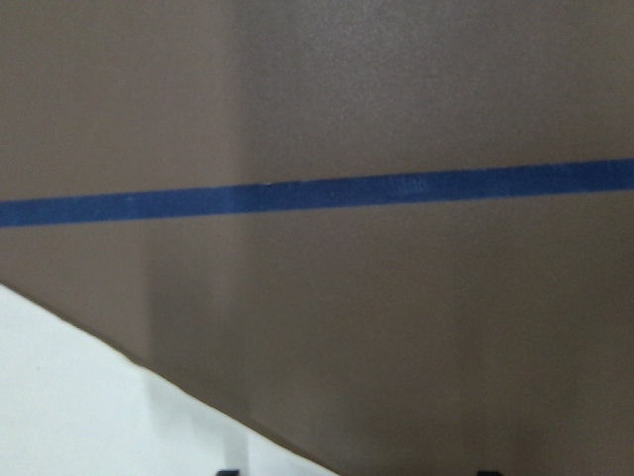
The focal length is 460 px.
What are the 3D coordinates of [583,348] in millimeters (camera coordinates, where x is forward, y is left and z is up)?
(150, -87, -37)

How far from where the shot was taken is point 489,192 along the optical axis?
0.504 feet

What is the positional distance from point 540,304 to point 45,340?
177 millimetres

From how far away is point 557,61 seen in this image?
0.151 metres

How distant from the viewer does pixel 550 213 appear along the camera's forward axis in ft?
0.497

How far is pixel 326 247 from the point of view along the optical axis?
160 millimetres

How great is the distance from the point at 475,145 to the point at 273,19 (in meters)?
0.083

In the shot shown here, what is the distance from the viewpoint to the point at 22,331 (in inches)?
6.73

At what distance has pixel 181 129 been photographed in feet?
0.543

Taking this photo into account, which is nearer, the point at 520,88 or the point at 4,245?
the point at 520,88

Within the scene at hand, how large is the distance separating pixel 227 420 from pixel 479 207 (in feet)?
0.376

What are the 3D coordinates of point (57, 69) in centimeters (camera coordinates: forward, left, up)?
(17.1, 9.8, 6.2)

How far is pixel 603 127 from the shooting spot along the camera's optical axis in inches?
5.89

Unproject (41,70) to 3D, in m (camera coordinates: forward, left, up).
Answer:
(0.172, 0.104, 0.062)

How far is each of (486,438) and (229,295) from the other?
0.100m

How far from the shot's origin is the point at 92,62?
17.0 centimetres

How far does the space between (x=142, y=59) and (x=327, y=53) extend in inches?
2.68

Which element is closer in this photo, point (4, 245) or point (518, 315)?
point (518, 315)

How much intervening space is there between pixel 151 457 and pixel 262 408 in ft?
0.147

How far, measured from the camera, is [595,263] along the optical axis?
150 millimetres
